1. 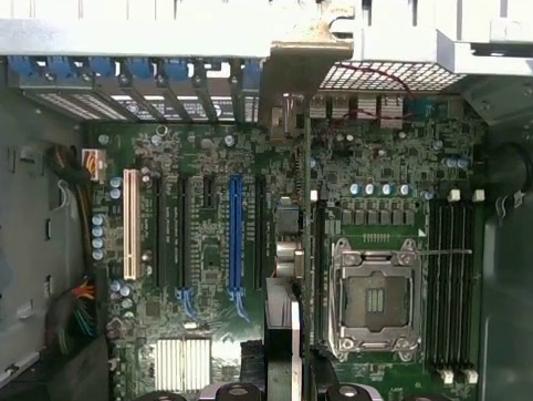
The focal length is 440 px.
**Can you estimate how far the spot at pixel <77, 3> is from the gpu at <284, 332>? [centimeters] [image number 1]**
35 cm

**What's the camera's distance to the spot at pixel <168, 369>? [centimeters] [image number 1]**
34 cm

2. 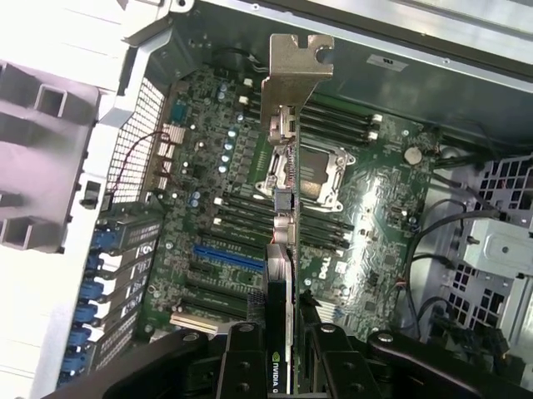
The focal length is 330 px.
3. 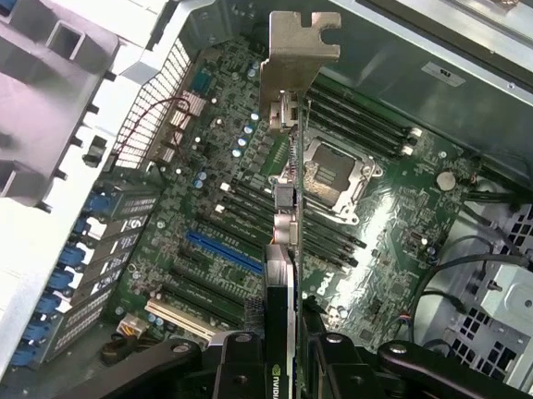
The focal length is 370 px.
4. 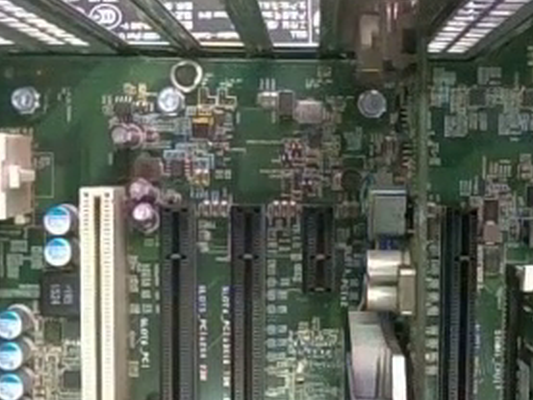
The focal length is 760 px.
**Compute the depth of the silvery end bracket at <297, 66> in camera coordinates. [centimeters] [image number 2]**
12 cm

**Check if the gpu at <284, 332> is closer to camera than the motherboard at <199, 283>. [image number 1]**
Yep

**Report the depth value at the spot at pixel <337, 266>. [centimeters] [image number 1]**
35 cm

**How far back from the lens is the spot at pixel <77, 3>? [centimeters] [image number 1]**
37 cm

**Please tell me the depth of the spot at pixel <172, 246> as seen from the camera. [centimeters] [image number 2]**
38 cm

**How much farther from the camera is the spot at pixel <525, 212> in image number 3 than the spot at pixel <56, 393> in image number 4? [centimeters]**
15 cm

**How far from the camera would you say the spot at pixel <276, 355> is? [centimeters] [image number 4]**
22 cm

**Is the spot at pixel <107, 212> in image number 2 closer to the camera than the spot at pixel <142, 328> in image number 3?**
Yep

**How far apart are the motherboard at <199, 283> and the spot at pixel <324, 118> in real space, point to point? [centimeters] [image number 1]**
17 cm

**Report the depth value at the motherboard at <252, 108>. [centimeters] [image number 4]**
22 cm

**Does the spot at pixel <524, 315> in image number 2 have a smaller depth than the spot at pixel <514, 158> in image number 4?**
Nope

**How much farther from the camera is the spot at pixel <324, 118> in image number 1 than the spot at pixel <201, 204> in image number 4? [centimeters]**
13 cm

